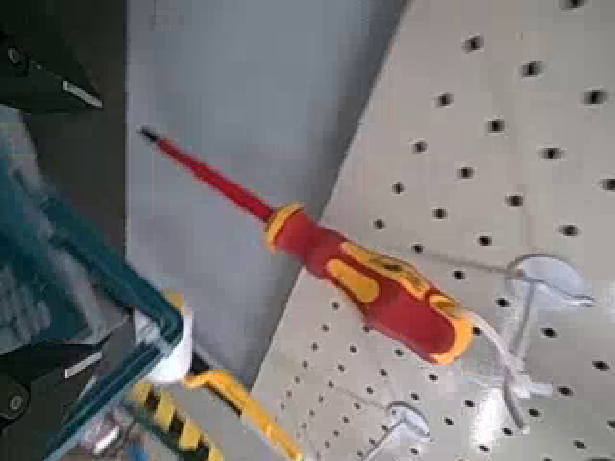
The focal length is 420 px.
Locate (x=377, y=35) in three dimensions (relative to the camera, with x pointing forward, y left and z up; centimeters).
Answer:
(25.6, -4.2, 11.9)

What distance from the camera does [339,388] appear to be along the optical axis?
0.372m

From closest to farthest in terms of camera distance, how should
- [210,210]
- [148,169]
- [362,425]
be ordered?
[362,425]
[210,210]
[148,169]

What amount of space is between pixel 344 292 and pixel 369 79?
153 millimetres

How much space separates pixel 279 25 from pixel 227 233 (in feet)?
0.669

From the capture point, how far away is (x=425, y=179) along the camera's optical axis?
246 millimetres

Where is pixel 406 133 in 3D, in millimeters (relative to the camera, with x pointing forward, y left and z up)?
(241, -56, 55)

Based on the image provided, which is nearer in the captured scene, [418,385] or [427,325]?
[427,325]

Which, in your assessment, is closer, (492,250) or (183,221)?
(492,250)

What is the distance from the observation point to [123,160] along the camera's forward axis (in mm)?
471

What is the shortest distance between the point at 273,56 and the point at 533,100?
0.177 m

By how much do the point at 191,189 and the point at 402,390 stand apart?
10.76 inches

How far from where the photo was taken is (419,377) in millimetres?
312

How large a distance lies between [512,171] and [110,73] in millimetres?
367

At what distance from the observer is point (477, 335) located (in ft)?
0.886

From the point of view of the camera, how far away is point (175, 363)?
324 mm

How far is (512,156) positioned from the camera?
215mm

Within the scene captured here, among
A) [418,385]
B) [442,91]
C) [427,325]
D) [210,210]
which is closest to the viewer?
[427,325]

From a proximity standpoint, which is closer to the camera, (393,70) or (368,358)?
(393,70)

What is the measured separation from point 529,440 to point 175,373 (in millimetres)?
260

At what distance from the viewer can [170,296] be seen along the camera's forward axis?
0.302 meters

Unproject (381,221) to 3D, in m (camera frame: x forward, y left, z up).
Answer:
(0.278, -0.048, 0.006)

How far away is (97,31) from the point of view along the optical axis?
0.360m
